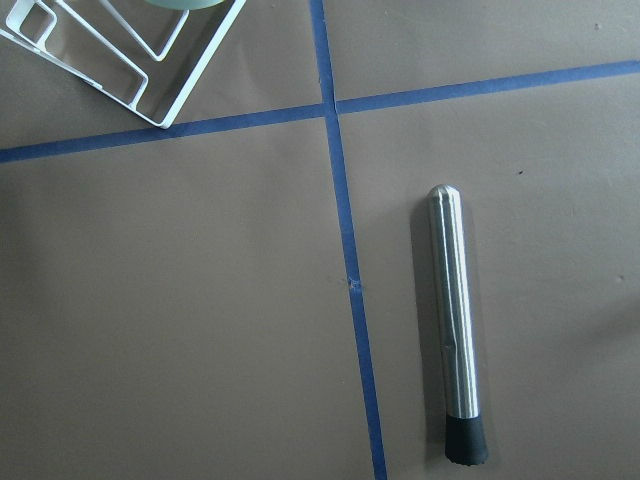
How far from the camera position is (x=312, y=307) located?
35.7 cm

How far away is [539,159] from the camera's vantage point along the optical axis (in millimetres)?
351

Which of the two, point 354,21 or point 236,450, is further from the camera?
point 236,450

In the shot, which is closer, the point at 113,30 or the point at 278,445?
the point at 113,30

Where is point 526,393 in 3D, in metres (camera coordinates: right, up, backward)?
(0.162, -0.119, -0.366)

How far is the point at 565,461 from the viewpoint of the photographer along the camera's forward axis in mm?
371

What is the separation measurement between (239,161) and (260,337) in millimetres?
135

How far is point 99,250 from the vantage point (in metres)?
0.349

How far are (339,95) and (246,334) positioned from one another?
0.634ft

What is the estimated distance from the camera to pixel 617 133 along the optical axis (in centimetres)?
35.0

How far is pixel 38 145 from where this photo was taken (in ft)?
1.122

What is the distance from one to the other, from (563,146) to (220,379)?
31.6cm

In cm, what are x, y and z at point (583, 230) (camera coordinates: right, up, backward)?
(20.2, 0.9, -35.6)

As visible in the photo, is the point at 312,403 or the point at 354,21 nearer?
the point at 354,21

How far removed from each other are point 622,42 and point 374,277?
255 mm

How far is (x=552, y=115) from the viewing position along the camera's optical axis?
34.8 cm

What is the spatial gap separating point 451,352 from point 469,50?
22.4cm

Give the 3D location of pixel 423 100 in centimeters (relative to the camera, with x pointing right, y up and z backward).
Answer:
(7.7, 10.6, -34.6)

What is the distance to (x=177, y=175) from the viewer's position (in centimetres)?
34.7

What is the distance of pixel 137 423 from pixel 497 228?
0.315 metres

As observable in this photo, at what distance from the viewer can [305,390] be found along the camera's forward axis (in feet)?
1.187
